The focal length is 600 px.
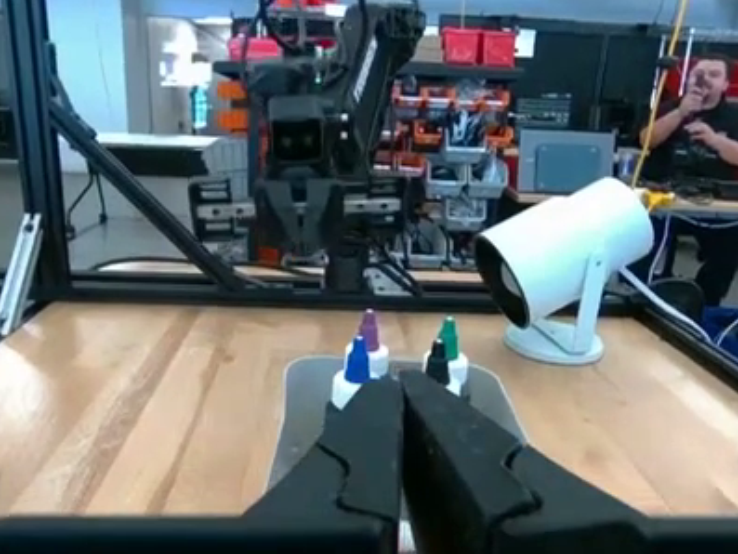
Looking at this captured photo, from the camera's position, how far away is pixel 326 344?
64.0 centimetres

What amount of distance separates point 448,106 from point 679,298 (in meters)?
1.63

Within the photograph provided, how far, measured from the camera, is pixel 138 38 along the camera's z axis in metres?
4.35

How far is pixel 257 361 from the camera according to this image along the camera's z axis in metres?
0.59

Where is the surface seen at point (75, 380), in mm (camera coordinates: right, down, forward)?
(-266, 93, 528)

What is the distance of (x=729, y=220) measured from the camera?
100.34 inches

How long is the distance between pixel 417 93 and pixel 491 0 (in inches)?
107.96

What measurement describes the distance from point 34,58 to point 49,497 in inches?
19.54

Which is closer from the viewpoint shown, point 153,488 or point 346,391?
point 346,391

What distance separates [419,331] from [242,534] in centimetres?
66.0

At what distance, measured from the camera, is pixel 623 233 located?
0.59 m

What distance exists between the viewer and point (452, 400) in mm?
91

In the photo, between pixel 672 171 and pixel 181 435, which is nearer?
pixel 181 435

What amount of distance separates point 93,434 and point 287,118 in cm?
28.9

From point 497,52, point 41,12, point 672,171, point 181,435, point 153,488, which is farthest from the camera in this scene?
point 672,171

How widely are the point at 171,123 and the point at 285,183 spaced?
172.23 inches

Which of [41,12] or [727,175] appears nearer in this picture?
[41,12]

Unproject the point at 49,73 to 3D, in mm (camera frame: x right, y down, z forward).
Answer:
(-359, -228, 658)

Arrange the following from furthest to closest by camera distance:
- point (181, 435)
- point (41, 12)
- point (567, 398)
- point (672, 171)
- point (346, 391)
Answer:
point (672, 171), point (41, 12), point (567, 398), point (181, 435), point (346, 391)

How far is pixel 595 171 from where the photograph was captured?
2247 mm

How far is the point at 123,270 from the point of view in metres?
0.78

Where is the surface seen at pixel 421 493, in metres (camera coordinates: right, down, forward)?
(0.007, 0.031, 0.086)

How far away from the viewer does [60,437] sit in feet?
1.44
